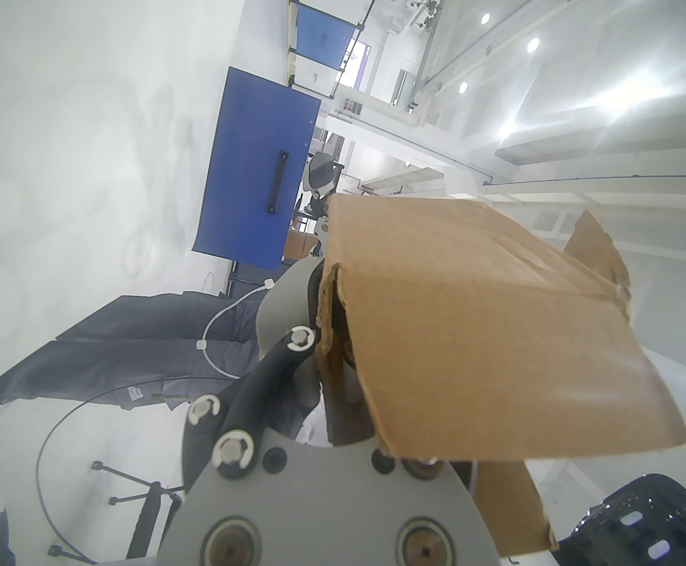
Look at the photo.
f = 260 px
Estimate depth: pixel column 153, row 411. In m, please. 2.268 meters
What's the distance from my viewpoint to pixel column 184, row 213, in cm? 41.9 centimeters
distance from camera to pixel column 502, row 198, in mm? 5372 millimeters
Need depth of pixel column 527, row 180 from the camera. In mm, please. 4858 millimeters
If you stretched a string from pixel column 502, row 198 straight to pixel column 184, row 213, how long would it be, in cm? 652.0 centimeters
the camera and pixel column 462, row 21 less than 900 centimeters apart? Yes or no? yes
